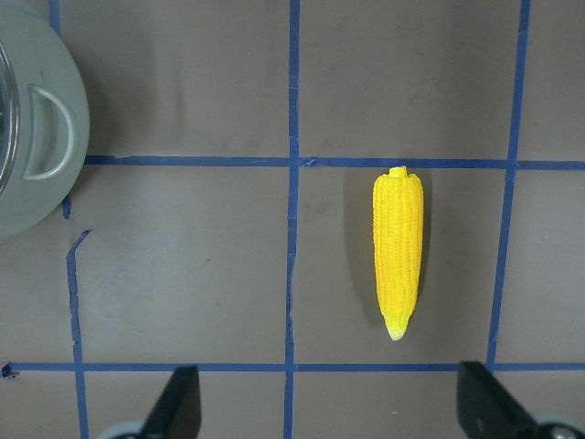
[request] Is the spot at pixel <398, 337> in excess of 1 meter from the lens? Answer yes or no.
[reply] no
[request] Does the gap between the lens and the spot at pixel <345, 165> exceed 0.24 meters? Answer yes or no.
[reply] yes
[request] For this image, determine the depth of the spot at pixel <132, 70>.
[reply] approximately 0.436 meters
[request] What depth would a depth sensor at the camera report for the spot at pixel <21, 126>?
[reply] approximately 0.316 meters
[request] Find the distance between the spot at pixel <403, 203> and the camera.
[reply] approximately 0.421 meters
[request] Estimate how far from the lens the spot at pixel <216, 422> is.
[reply] approximately 0.509 meters
